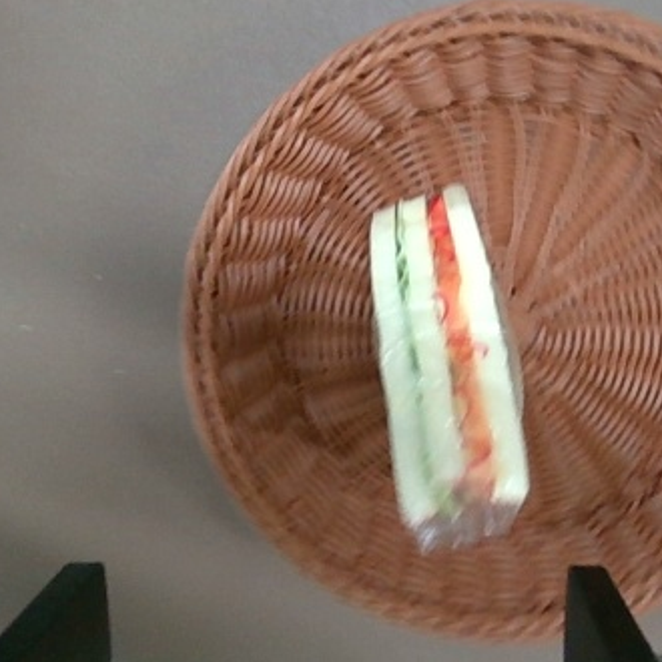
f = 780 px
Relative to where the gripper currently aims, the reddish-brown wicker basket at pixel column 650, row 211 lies 13 cm to the right and 7 cm up.
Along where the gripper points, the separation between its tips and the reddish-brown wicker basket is 22 cm.
